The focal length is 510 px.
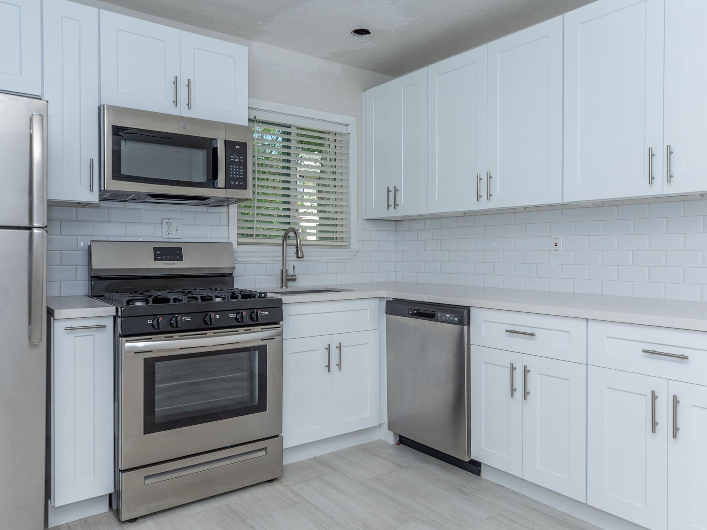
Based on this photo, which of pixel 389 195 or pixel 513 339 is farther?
pixel 389 195

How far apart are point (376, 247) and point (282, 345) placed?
1.52 meters

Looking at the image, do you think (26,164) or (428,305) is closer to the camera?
(26,164)

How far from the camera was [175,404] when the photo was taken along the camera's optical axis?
2343 mm

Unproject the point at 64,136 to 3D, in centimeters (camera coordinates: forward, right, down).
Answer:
(242, -136, -61)

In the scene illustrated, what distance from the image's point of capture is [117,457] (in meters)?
2.26

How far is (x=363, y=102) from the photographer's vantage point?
384 cm

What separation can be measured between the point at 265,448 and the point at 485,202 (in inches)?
71.1

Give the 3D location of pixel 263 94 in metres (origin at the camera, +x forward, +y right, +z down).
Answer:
(3.39, -0.60, -1.13)

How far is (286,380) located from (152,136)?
1.46 m

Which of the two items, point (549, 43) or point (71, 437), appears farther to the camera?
point (549, 43)

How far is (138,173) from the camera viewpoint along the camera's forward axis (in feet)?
8.41

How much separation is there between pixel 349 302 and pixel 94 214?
1493mm

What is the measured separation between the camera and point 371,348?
314 centimetres

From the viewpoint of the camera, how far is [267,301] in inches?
102

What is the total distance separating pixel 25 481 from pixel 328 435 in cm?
149

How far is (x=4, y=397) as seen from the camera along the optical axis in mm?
1965

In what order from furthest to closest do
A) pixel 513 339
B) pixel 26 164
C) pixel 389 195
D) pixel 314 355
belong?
pixel 389 195
pixel 314 355
pixel 513 339
pixel 26 164

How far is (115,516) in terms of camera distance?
2.30 meters

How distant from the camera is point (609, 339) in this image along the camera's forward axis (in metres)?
2.06

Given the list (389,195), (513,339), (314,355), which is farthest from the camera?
(389,195)

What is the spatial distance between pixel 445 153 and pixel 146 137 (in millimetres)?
1727

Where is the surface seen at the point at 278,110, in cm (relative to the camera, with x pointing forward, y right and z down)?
(345, -51, -104)
